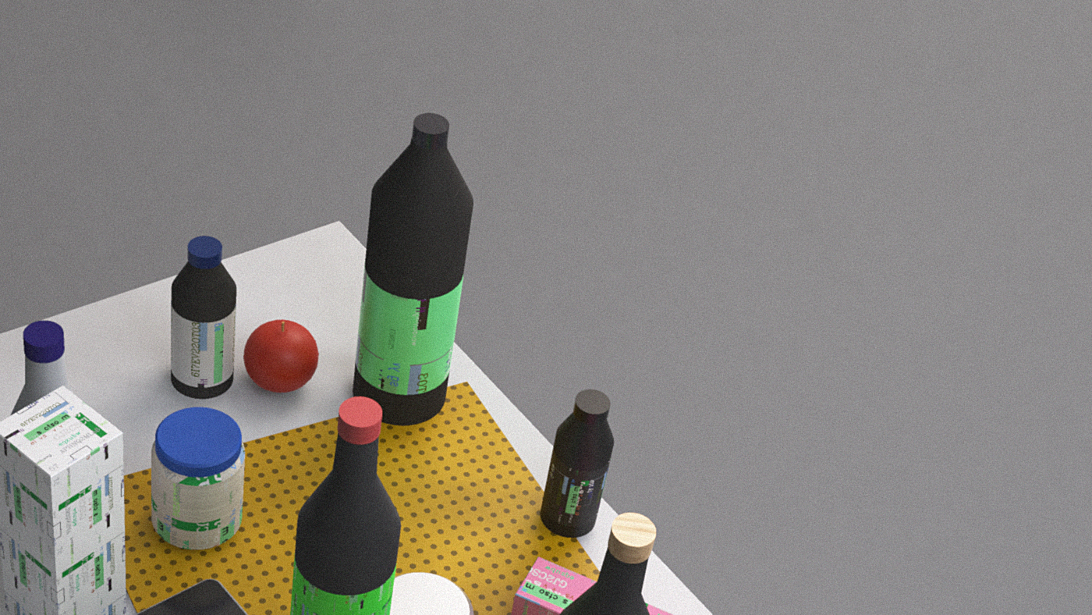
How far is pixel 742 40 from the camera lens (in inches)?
149.82

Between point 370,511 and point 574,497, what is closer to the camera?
point 370,511

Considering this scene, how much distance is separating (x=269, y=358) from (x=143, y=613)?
0.282 m

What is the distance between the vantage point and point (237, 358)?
1.713 m

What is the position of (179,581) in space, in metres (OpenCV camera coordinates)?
(-0.304, 0.227, 1.499)

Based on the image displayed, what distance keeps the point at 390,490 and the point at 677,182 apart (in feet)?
6.130

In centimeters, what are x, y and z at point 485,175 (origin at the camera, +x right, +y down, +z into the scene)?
(-11.1, -24.2, 332.5)

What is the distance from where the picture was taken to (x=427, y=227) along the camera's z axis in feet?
4.991

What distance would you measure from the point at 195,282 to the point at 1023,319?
6.587ft

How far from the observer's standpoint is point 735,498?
9.161ft

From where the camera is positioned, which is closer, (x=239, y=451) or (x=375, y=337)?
(x=239, y=451)

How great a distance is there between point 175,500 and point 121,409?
190mm

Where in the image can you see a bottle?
[413,278]

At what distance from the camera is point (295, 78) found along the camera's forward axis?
3.475m

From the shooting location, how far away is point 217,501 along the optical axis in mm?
1489

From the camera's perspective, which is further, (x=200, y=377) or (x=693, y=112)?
(x=693, y=112)

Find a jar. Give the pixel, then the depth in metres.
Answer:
(197,478), 1.470 metres

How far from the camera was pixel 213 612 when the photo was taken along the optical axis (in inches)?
57.88

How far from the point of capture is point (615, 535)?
1.198 meters
